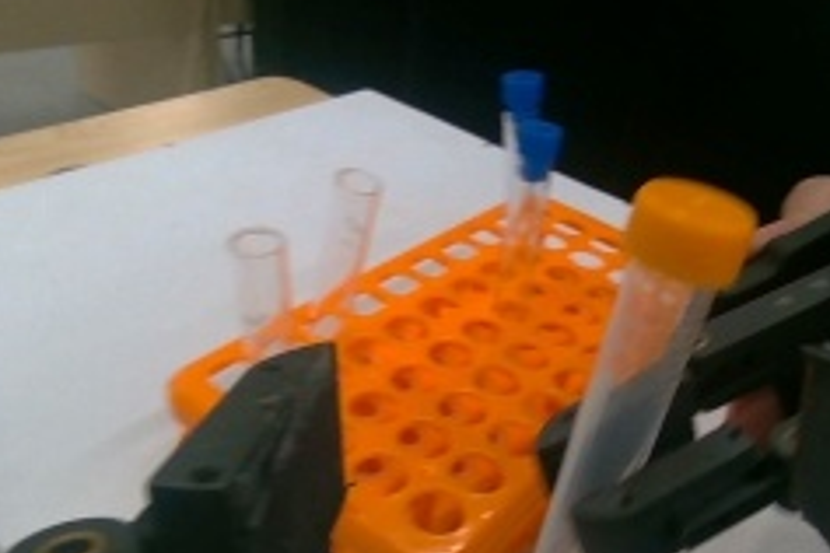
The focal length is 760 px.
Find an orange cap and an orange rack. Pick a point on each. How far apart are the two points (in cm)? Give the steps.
Orange cap: at (691, 225), depth ≈ 12.4 cm
Orange rack: at (464, 341), depth ≈ 30.5 cm
Gap in the image plane ≈ 4.5 cm
Depth gap = 30.5 − 12.4 = 18.1 cm
Total distance = √(gap in the image plane² + depth gap²) = √(4.5² + 18.1²) = 18.7 cm
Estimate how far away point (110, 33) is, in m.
1.598
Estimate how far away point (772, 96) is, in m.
0.993
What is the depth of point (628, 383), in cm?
14.2
